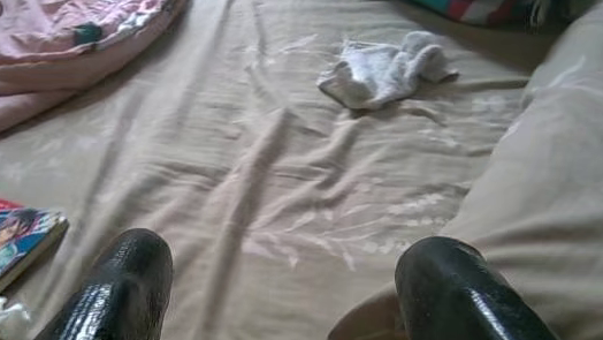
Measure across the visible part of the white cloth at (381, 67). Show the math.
Actual size: about 17.2 cm
Edge pixels: (325, 92), (438, 42)
Apparent size = sqrt((438 - 325)^2 + (92 - 42)^2) = 124 px
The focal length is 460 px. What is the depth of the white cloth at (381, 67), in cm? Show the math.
Depth = focal length * actual size / apparent size = 460 * 17.2 / 124 = 63.8 cm
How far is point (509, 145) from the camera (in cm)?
43.4
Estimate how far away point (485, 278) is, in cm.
7.8
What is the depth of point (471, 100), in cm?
61.2
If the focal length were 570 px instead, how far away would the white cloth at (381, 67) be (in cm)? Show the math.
Depth = focal length * actual size / apparent size = 570 * 17.2 / 124 = 79.1 cm
